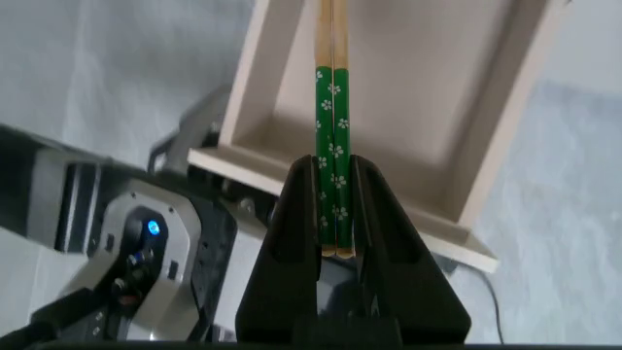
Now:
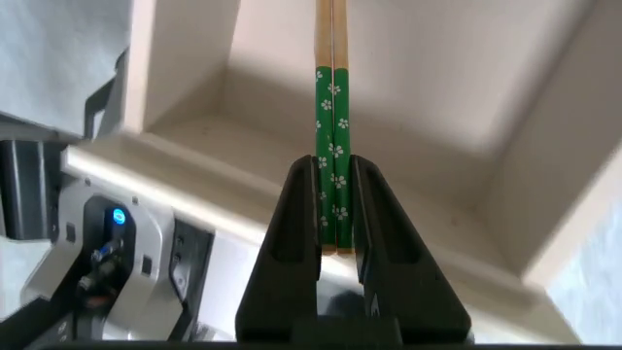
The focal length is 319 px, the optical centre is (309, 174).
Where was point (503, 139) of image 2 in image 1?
[451, 154]
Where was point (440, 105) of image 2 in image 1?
[409, 134]
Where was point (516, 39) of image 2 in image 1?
[448, 93]
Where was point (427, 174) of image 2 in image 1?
[405, 181]
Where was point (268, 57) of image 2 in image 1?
[298, 108]
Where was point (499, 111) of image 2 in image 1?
[445, 136]
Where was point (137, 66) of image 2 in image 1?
[232, 106]
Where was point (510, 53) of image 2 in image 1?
[446, 101]
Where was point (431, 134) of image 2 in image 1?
[405, 154]
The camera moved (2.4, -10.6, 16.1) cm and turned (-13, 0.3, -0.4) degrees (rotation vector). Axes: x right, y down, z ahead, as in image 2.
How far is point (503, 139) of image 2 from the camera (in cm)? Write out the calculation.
Same point in image 1: (451, 154)
Lens distortion: small
With the camera's turn undone = (451, 154) rotated by (13, -0.3, 0.4) degrees = (455, 80)
Shift in y = 80 - 139 = -59 px
Pixels from centre = 80 - 174 = -94 px
Depth = (focal length · move down - pixels from centre · move ahead) / shift = (319 · (-10.6) - (-94) · 16.1) / (-59) = (-3381.4 - (-1513.4)) / (-59) = -1868 / (-59) = 31.7 cm
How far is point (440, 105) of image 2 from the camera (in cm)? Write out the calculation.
Same point in image 1: (409, 134)
Lens distortion: small
With the camera's turn undone = (409, 134) rotated by (13, -0.3, 0.4) degrees = (413, 58)
Shift in y = 58 - 105 = -47 px
Pixels from centre = 58 - 174 = -116 px
Depth = (focal length · move down - pixels from centre · move ahead) / shift = (319 · (-10.6) - (-116) · 16.1) / (-47) = (-3381.4 - (-1867.6)) / (-47) = -1513.8 / (-47) = 32.2 cm
